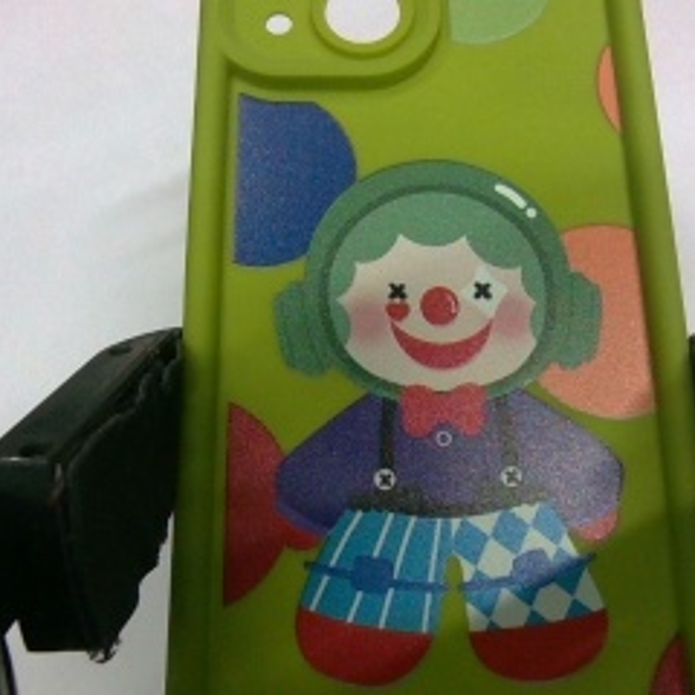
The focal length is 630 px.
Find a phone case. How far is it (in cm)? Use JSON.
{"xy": [438, 542], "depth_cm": 7.9}
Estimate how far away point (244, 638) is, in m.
0.077
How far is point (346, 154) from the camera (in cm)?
9.1
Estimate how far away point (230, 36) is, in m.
0.092
